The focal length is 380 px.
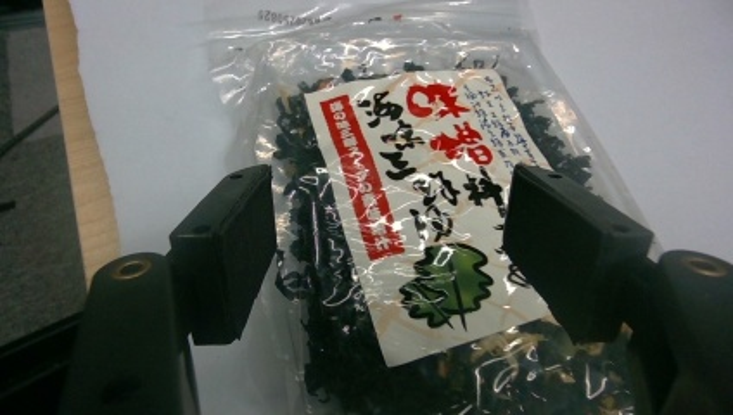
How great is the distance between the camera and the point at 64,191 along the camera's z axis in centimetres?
80.1

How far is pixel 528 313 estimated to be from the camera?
13.0 cm

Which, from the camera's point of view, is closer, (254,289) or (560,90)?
(254,289)

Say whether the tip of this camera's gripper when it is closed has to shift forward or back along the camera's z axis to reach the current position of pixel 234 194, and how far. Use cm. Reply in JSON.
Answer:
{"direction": "back", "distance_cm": 1.8}

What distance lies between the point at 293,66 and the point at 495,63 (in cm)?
11.0

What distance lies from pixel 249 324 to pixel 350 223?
0.170 ft

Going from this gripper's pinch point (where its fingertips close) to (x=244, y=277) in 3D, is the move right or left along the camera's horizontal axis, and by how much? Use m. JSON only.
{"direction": "left", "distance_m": 0.033}

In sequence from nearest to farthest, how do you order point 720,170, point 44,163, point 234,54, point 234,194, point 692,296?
point 692,296 → point 234,194 → point 234,54 → point 720,170 → point 44,163

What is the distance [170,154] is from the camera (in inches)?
6.58

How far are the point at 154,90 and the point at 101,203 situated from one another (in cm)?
6.0

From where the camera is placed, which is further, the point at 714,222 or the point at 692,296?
the point at 714,222

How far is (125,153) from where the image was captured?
16.5 cm

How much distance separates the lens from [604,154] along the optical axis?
0.654 ft

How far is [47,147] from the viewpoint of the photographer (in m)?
0.837

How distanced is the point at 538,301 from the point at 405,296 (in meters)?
0.049

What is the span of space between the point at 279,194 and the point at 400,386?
0.264 feet

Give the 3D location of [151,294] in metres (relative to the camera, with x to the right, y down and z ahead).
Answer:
(-0.038, 0.015, 0.065)

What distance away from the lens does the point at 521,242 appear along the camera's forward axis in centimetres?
10.2

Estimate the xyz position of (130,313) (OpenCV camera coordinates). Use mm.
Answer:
(-39, 17, 61)

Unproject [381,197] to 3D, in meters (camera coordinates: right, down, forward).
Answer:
(0.006, -0.004, 0.143)

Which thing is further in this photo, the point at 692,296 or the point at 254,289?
the point at 254,289

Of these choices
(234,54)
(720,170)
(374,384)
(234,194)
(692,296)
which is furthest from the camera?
(720,170)

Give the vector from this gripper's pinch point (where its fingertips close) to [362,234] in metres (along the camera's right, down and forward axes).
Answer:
(-0.006, 0.014, 0.028)

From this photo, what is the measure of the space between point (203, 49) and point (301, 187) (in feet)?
0.350

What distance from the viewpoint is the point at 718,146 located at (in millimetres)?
218

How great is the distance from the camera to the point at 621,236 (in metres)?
0.073

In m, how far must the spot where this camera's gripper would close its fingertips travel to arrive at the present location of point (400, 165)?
0.048
